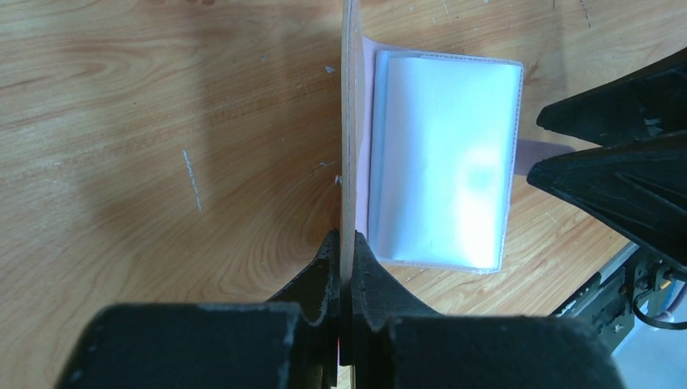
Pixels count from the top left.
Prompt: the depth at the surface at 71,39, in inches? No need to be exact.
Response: It's about 4 inches away.

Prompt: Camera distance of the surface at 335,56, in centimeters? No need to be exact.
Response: 15 centimeters from the camera.

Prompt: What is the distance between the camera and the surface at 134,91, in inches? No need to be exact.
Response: Somewhere near 4 inches.

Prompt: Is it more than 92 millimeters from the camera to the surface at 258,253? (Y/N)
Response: Y

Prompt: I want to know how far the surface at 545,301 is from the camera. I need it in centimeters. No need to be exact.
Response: Maybe 29 centimeters.

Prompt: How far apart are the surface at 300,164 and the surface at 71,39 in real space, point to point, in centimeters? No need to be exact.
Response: Estimated: 8 centimeters.

